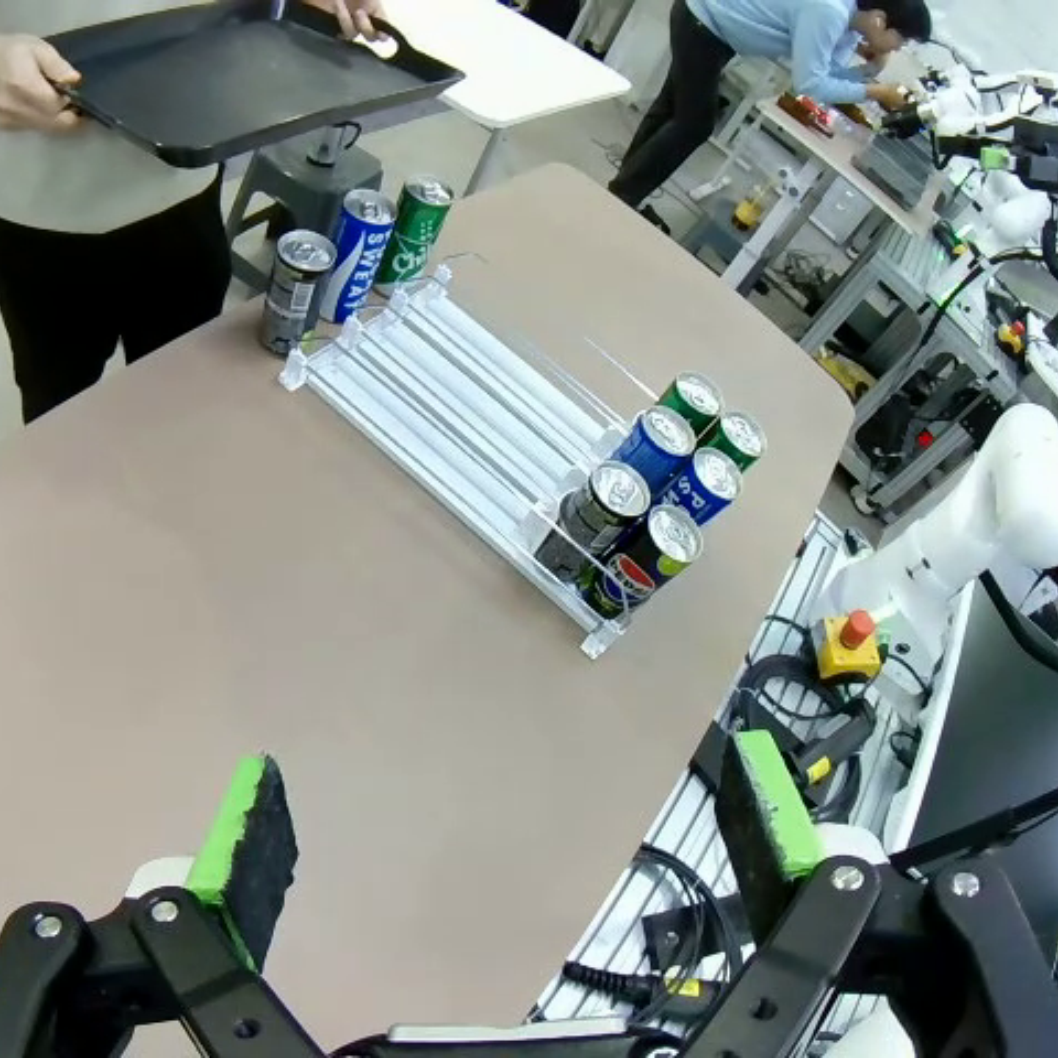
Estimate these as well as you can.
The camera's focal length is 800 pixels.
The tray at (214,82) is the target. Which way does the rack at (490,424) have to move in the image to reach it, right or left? left
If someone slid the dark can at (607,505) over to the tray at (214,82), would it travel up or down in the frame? up
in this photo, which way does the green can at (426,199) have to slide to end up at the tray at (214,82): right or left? left
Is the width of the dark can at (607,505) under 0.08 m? yes
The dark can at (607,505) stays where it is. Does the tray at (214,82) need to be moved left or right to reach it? right
